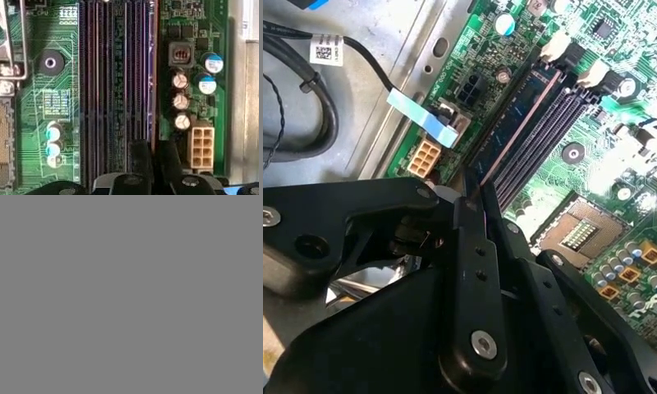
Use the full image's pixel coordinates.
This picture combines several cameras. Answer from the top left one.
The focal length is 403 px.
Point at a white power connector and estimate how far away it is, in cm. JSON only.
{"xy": [202, 148], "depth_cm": 17.4}
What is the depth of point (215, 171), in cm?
18.4
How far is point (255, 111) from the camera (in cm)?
19.9
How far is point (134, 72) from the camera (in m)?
0.18
